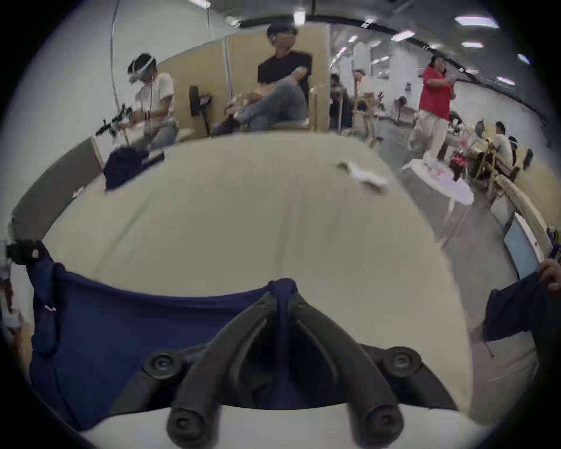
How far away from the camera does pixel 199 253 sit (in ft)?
0.679

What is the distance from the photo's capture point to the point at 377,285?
0.163 m

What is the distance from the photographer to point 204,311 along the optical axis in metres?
0.137

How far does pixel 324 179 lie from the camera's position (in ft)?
1.104

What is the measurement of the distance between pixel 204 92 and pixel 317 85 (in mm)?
1151

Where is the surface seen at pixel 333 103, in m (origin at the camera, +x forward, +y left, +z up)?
(2.259, -0.901, 2.064)

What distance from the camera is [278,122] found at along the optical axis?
101.7cm

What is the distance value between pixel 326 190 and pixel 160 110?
147.6 centimetres

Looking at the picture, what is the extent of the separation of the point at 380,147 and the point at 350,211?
2583mm

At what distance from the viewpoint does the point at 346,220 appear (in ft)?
0.797

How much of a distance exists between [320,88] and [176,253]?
161.6 cm

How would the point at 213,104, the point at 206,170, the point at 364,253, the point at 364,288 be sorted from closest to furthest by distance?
1. the point at 364,288
2. the point at 364,253
3. the point at 206,170
4. the point at 213,104

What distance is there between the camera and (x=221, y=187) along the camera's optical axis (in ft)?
1.083

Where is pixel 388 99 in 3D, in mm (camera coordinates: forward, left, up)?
(4394, -4250, 4934)

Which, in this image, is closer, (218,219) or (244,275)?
(244,275)

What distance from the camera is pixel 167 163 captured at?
51.8 centimetres

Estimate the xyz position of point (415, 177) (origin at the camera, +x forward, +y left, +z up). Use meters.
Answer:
(0.443, -0.472, 0.165)

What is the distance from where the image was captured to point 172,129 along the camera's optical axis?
98.9 cm

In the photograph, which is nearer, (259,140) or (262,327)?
(262,327)

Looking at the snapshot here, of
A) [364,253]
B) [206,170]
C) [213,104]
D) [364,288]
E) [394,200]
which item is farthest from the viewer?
[213,104]

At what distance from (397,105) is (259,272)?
763.1cm

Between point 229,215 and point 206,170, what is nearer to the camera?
point 229,215

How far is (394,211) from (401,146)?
10.002 ft
